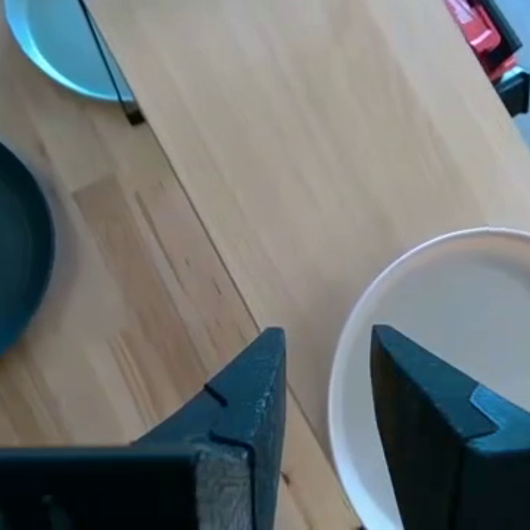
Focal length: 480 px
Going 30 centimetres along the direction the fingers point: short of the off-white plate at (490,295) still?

Nope.

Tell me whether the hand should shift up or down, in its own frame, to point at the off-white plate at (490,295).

Down.

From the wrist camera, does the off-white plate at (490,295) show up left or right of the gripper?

right

